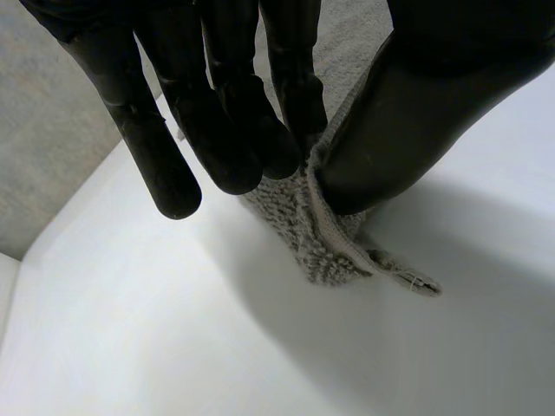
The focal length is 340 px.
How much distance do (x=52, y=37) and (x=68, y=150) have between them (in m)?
0.178

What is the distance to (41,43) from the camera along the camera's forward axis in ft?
1.735

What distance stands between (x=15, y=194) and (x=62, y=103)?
17.2 centimetres

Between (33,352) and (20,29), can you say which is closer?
(33,352)

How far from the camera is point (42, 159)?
0.573 metres

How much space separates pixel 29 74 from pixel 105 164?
6.75 inches

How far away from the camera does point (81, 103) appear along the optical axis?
1.901ft

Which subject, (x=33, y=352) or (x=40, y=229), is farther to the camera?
(x=40, y=229)

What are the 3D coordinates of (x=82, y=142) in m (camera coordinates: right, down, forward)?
(-0.345, -0.121, 0.597)

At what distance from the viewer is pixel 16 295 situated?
46.1 centimetres

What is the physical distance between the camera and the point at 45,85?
1.793 feet

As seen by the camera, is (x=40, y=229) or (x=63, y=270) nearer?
(x=63, y=270)

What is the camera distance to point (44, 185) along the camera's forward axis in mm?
585

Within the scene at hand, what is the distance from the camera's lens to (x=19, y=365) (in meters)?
0.323

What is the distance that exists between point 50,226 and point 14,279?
0.347 ft

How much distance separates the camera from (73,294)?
336 mm

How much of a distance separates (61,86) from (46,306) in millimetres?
383

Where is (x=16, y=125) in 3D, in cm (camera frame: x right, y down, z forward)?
(-42.1, -13.8, 54.1)

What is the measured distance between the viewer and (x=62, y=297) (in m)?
0.347

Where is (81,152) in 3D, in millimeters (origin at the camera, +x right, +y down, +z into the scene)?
(-350, -103, 599)

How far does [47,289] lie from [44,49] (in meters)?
0.389
